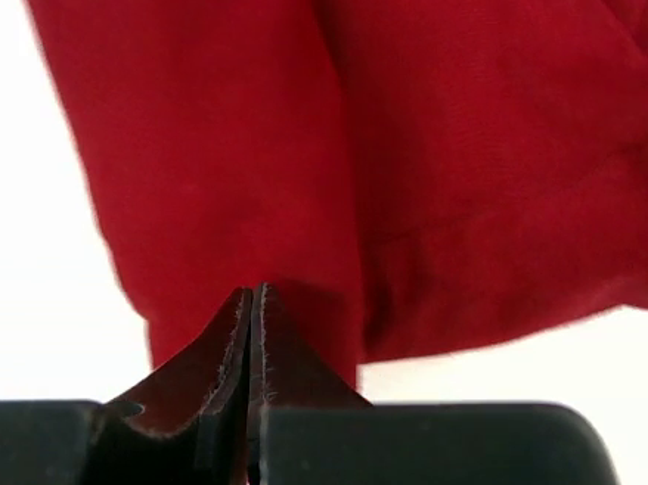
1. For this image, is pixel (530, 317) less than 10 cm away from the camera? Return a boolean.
false
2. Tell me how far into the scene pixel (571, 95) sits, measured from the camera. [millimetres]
Looks like 161 mm.
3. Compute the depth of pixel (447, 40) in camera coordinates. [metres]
About 0.162 m from the camera.
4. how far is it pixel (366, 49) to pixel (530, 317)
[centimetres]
I'd say 9.2 cm.
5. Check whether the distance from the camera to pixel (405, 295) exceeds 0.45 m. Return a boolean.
false
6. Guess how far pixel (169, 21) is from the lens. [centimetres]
17.0 cm from the camera.
